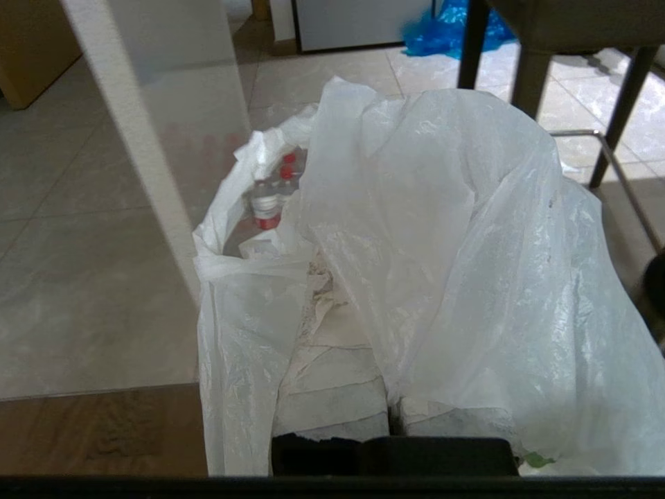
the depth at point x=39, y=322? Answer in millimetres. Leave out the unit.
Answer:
1015
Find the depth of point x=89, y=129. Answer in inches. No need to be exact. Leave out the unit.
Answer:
69
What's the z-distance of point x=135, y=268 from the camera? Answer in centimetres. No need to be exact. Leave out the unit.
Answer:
113
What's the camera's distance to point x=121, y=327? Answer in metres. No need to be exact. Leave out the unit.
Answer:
0.99
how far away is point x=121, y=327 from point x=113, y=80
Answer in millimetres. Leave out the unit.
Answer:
653
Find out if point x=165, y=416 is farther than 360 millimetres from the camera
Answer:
yes
